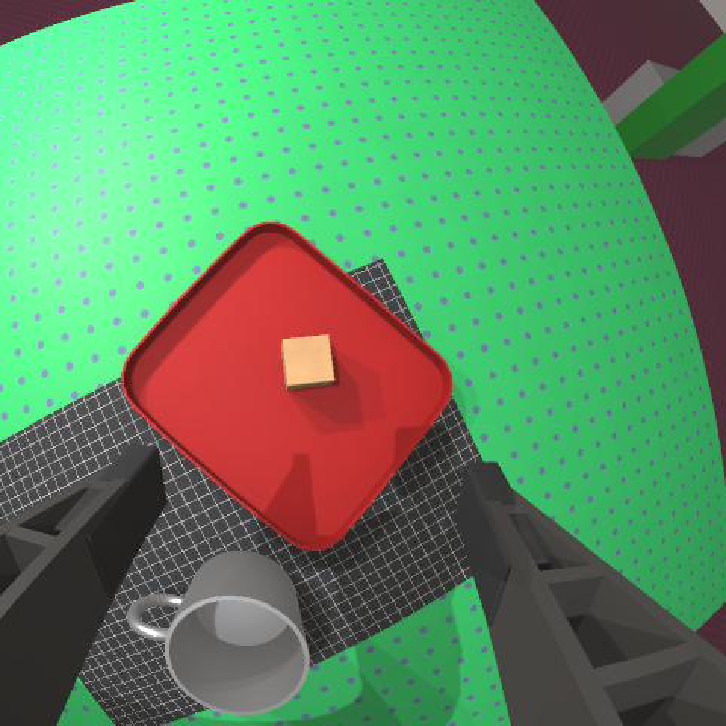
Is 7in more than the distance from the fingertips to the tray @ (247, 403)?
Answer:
No.
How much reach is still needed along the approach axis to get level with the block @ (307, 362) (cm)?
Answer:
21.8cm.
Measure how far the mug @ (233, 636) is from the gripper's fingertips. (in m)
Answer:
0.299m.
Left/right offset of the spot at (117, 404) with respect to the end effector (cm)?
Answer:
18.5cm left.
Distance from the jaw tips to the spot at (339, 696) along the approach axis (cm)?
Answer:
12.6cm.
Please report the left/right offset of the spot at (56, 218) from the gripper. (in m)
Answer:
0.270m left.
